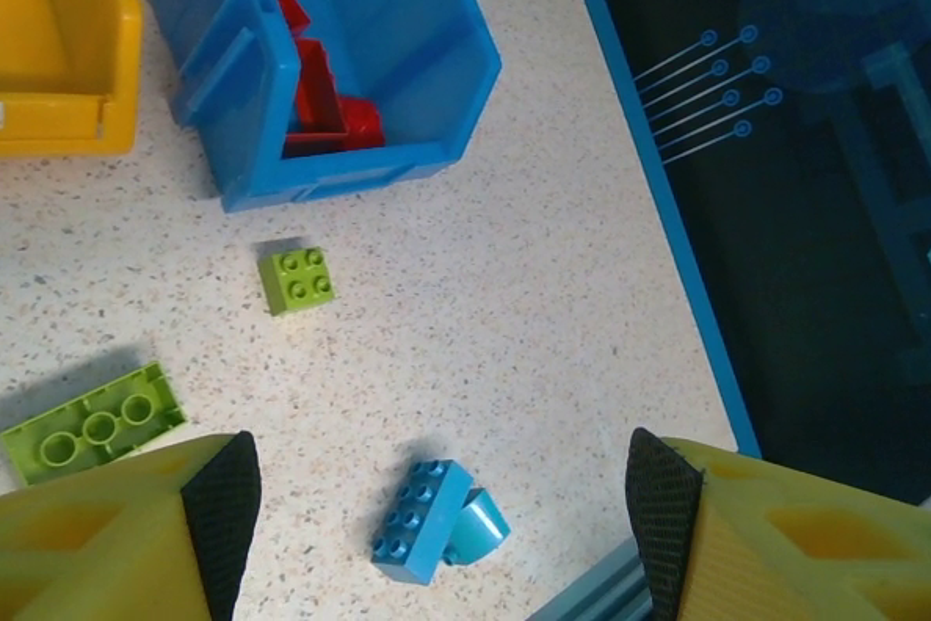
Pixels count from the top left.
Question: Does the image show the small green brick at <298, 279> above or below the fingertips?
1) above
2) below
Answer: 1)

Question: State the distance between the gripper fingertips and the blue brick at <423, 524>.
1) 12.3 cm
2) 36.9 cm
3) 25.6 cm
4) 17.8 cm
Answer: 3)

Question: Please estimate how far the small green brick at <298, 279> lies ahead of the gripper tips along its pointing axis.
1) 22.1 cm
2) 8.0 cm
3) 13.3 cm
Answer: 1)

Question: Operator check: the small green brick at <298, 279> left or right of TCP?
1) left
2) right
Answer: 1)

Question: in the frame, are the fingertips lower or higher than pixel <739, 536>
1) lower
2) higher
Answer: 2)

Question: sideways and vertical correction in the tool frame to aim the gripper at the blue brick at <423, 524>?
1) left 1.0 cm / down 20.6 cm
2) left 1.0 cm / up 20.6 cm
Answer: 1)

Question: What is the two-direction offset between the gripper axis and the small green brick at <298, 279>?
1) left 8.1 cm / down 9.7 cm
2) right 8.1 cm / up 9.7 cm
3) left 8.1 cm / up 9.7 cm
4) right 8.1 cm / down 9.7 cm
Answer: 1)

